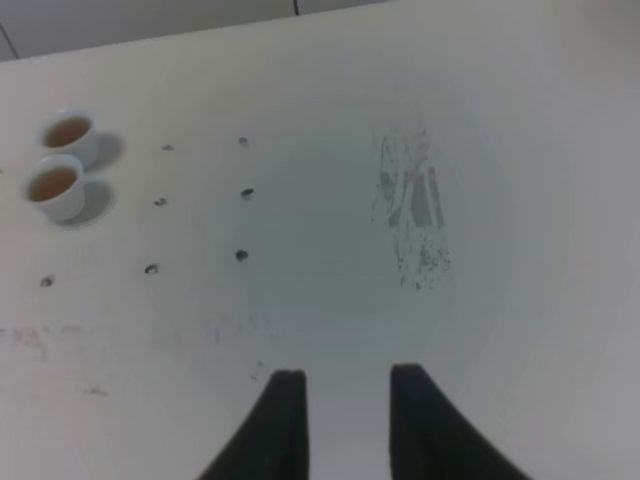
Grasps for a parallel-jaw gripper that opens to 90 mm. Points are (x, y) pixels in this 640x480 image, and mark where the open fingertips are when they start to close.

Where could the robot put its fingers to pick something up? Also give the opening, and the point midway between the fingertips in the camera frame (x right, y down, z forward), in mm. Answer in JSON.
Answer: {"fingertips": [[24, 223], [105, 177]], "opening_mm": 79, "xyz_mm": [-226, -40, 544]}

